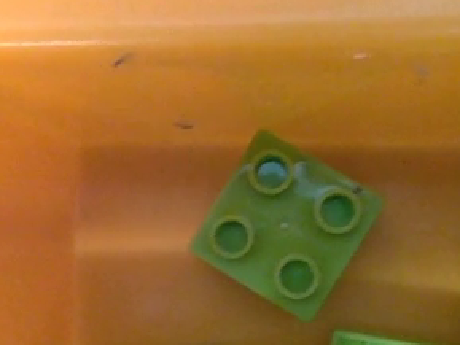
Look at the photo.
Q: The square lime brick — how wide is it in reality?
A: 3.1cm.
